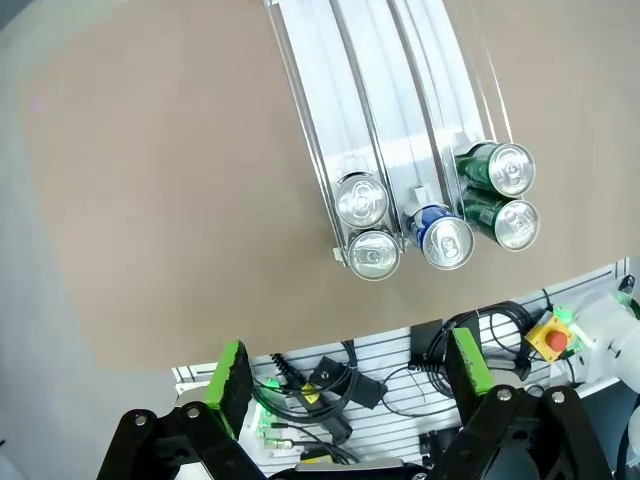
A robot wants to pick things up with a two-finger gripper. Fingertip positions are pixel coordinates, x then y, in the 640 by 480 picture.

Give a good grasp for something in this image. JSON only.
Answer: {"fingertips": [[338, 229], [395, 217]]}

